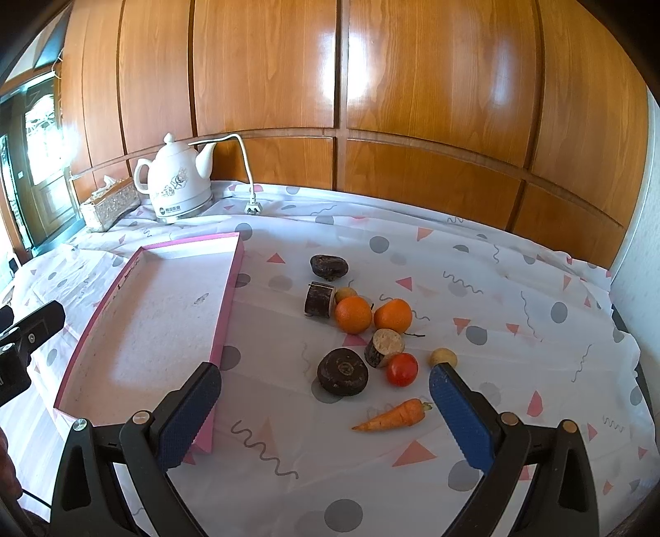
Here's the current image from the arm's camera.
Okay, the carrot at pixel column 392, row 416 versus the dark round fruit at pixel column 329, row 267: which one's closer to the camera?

That would be the carrot.

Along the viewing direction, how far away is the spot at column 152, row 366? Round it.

It's 21 cm away.

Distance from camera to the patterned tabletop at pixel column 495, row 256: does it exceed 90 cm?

No

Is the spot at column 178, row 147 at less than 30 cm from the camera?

No

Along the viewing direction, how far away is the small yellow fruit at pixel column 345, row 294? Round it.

28 cm, roughly.

